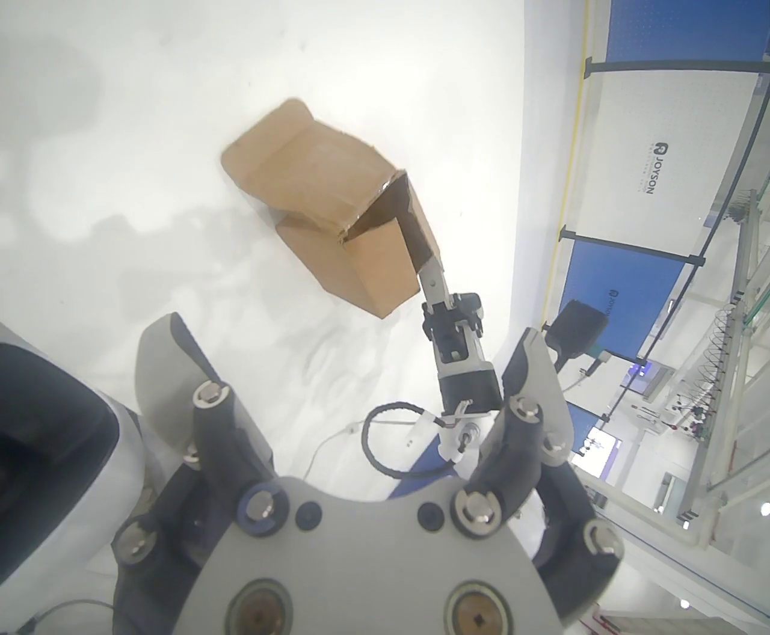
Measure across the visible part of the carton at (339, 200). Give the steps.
Actual span ≈ 16.4 cm
Endpoints: (267, 115), (417, 292)
Apparent span = sqrt((417 - 267)^2 + (292 - 115)^2) = 232 px
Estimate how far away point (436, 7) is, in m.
0.252
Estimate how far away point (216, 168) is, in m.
0.184
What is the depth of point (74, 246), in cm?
14.9
